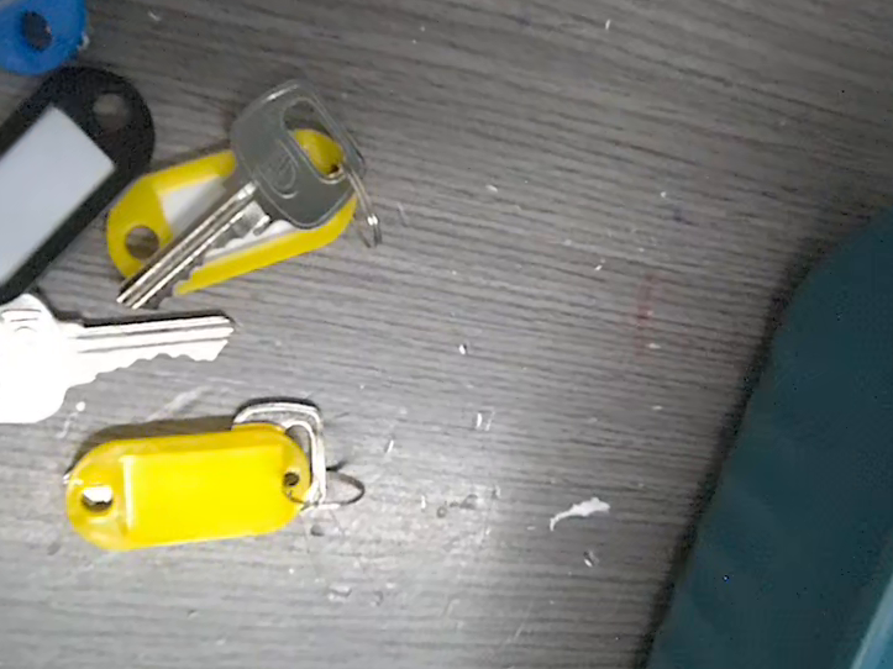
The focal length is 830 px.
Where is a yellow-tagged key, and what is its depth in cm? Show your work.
Pixel: (184, 488)
Endpoints: (68, 509), (325, 455)
Apparent span = sqrt((325 - 68)^2 + (509 - 455)^2) = 263 px
Real span: about 5.4 cm
Depth = focal length * real span / apparent span = 830 * 5.4 / 263 = 17.0 cm
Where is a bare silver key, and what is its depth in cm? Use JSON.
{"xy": [20, 358], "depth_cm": 15.8}
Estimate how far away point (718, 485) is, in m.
0.207
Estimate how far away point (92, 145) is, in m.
0.150
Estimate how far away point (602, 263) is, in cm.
18.8
